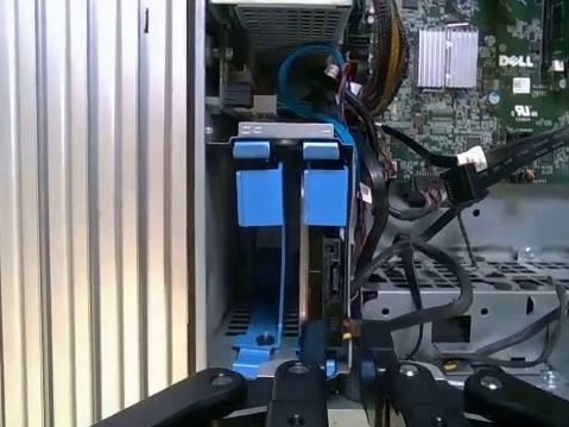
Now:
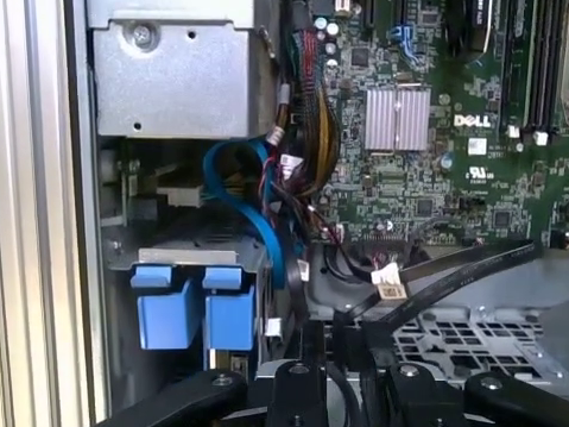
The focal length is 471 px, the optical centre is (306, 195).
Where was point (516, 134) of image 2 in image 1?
[561, 68]
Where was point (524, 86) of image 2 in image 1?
[567, 20]
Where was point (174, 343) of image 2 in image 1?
[269, 219]
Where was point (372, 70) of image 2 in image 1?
[421, 13]
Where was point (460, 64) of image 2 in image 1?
[505, 5]
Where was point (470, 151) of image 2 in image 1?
[515, 90]
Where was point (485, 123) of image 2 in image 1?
[528, 63]
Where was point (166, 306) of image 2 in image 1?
[263, 181]
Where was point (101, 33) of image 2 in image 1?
out of view
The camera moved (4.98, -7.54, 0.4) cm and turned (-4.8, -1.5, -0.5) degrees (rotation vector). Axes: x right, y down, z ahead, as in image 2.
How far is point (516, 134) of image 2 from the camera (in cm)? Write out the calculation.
Match in image 1: (561, 68)
Lens distortion: small
Without the rotation = (561, 68) rotated by (4.8, 1.5, 0.5) degrees = (586, 25)
Parallax in y = 25 - 134 = -109 px
Pixels from centre = 25 - 195 = -170 px
Depth = (focal length * move down - pixels from centre * move ahead) / parallax = (471 * (-7.54) - (-170) * 0.4) / (-109) = (-3551.34 - (-68)) / (-109) = -3483.34 / (-109) = 32.0 cm
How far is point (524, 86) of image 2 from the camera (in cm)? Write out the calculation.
Match in image 1: (567, 20)
Lens distortion: small
Without the rotation = (567, 20) rotated by (4.8, 1.5, 0.5) degrees = (595, -27)
Parallax in y = -27 - 86 = -113 px
Pixels from centre = -27 - 195 = -222 px
Depth = (focal length * move down - pixels from centre * move ahead) / parallax = (471 * (-7.54) - (-222) * 0.4) / (-113) = (-3551.34 - (-88.8)) / (-113) = -3462.54 / (-113) = 30.6 cm
